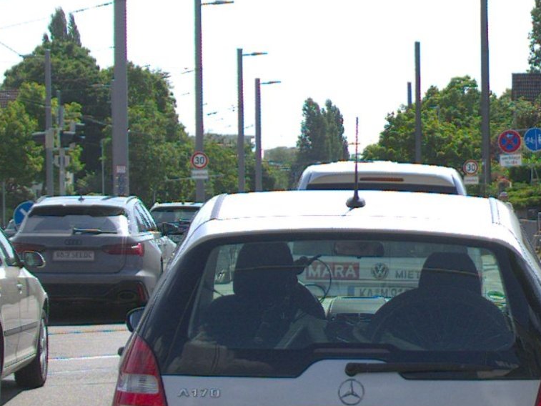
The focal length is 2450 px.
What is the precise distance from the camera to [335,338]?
8.62 meters

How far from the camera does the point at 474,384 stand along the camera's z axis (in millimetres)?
7615

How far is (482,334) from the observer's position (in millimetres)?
7687

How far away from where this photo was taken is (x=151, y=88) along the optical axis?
5994 cm

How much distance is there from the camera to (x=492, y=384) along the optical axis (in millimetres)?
7608

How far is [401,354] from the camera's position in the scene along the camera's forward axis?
29.2 ft

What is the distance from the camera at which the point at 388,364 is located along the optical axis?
858 cm

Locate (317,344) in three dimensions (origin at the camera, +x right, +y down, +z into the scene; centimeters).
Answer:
(16, 48, 839)

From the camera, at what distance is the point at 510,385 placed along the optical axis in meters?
7.61

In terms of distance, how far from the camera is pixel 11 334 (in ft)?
54.1
